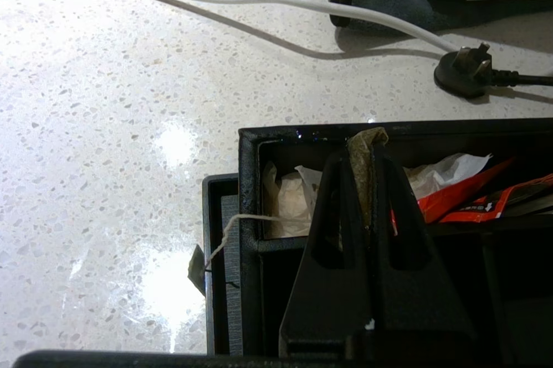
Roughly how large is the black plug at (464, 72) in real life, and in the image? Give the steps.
Physical span: about 4.0 cm
Edge pixels: (434, 79), (491, 67)
Apparent span = sqrt((491 - 434)^2 + (79 - 67)^2) = 58 px
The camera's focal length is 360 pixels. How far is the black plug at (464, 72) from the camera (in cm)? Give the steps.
Distance = focal length * physical span / apparent span = 360 * 4.0 / 58 = 24.8 cm
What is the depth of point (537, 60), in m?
0.294
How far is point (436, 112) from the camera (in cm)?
25.5
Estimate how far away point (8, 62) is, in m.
0.233
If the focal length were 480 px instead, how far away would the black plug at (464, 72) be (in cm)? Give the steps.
Distance = focal length * physical span / apparent span = 480 * 4.0 / 58 = 33.1 cm
